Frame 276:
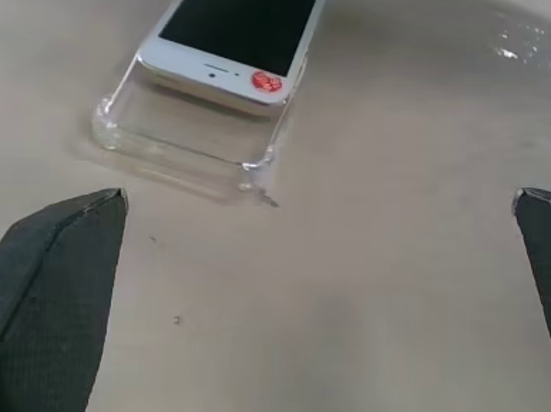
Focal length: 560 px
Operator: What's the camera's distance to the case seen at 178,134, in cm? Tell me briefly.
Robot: Maybe 17.3 centimeters.
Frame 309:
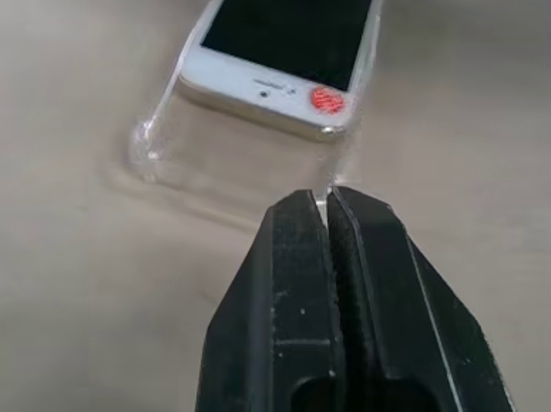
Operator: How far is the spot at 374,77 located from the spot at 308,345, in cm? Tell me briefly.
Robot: Somewhere around 13.3 centimeters.
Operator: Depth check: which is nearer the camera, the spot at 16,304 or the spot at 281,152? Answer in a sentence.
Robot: That's the spot at 16,304.
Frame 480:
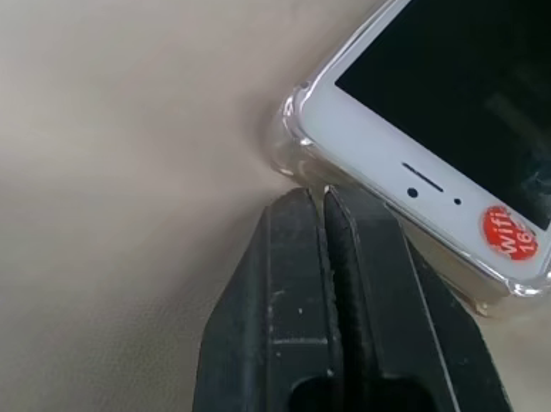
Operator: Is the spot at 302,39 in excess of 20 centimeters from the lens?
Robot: No
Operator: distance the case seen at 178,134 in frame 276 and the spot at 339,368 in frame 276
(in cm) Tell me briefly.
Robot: Somewhere around 8.6 centimeters.
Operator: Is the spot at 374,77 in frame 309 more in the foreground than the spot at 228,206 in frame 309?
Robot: No
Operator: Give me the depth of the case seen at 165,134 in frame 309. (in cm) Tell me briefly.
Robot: About 15.0 centimeters.
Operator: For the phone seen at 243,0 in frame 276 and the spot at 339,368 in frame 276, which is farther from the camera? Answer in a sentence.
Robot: The phone seen at 243,0 in frame 276 sits farther back.
